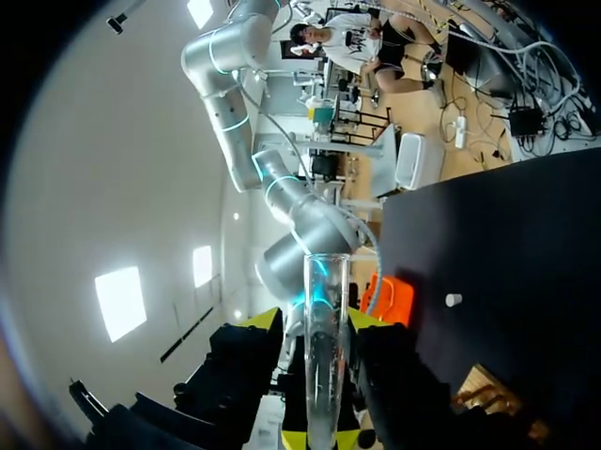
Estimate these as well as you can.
(1) I need the depth offset of the spot at [354, 93] relative to the spot at [173, 102], please. Tell me briefly.
Solution: Looks like 3.6 feet.
(2) Work out how far the spot at [208, 162] is from the camera's viewpoint. Tell me briefly.
Solution: 9.5 feet from the camera.
(3) the depth at the spot at [210, 81]? Tell me briefly.
Solution: Around 1.0 feet.
(4) Ranking the spot at [369, 176] and the spot at [266, 215] by distance from the camera, which comes out farther? Tell me briefly.
Solution: That's the spot at [266, 215].
(5) How far does the camera sit from the spot at [331, 345]? Tell me briefly.
Solution: I'd say 0.3 feet.
